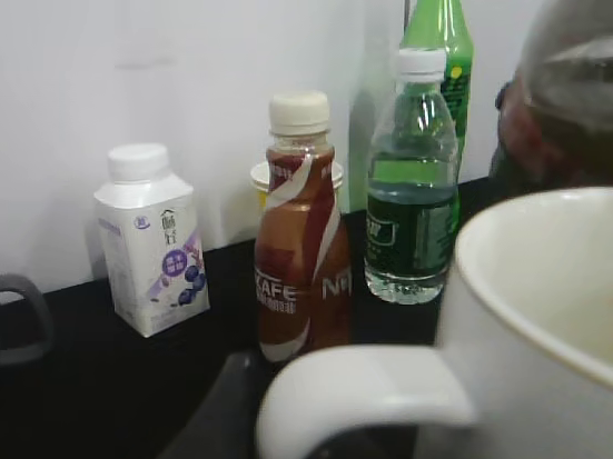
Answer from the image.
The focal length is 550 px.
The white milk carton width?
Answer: About 6.7 cm, judging by the image.
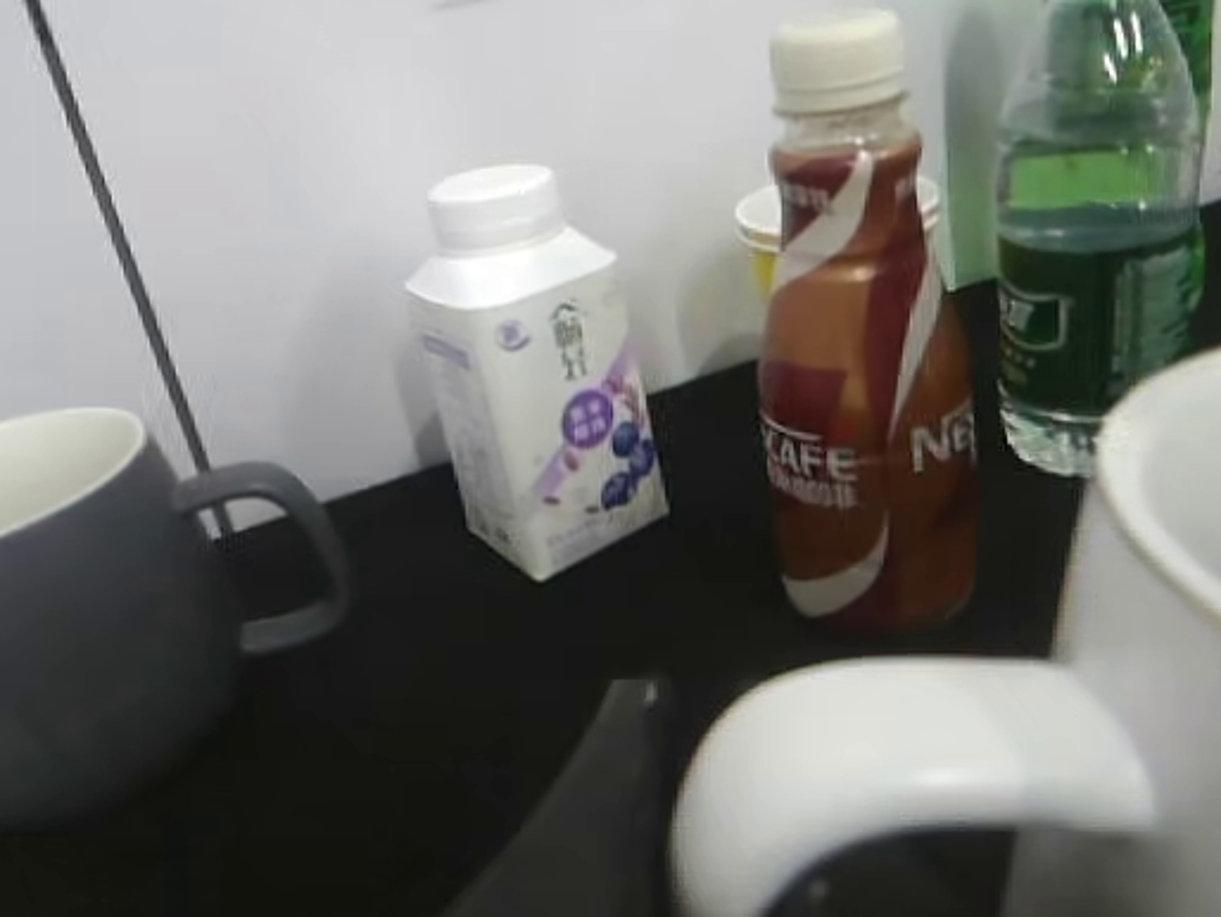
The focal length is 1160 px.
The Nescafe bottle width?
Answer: About 4.7 cm, judging by the image.
